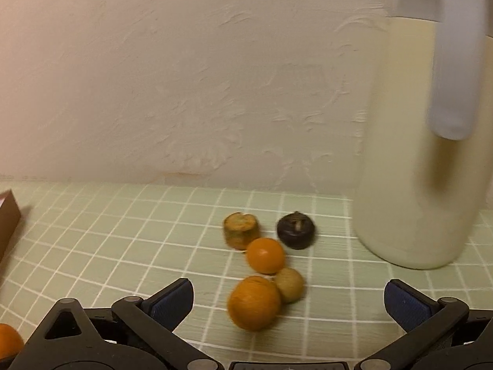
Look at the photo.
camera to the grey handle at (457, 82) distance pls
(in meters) 0.129 m.
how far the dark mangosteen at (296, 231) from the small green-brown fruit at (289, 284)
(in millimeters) 67 mm.
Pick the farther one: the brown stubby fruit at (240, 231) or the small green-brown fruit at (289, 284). The brown stubby fruit.
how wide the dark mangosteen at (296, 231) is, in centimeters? 3.8 cm.
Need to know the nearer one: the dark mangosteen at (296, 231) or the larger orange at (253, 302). The larger orange.
